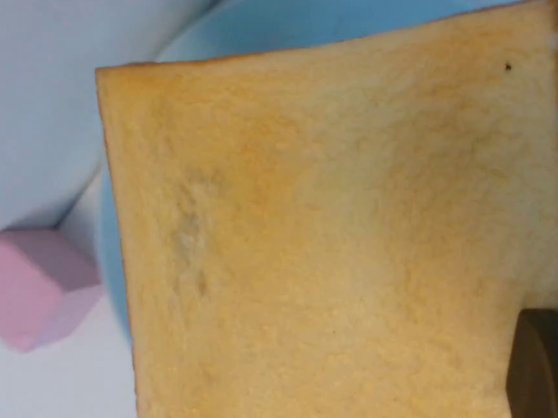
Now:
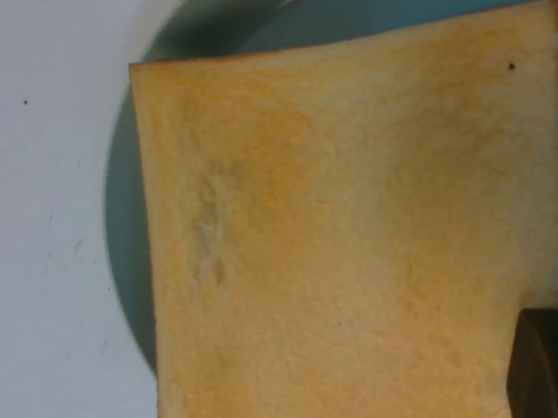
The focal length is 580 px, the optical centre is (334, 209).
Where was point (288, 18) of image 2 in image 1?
out of view
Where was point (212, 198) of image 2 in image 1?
moved
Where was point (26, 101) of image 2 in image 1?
out of view
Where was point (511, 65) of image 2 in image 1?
moved
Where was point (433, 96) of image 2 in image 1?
moved
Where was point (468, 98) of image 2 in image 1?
moved
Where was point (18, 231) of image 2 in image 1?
out of view
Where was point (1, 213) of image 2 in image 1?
out of view
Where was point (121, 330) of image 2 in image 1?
out of view
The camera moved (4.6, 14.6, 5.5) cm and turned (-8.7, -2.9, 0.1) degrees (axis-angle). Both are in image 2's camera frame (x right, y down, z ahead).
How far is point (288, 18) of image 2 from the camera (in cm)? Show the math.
Match in image 1: out of view, so can't triangulate
Estimated depth ~ 19.0 cm
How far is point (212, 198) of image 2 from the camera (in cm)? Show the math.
Match in image 1: it moved, so can't triangulate
Estimated depth ~ 14.0 cm
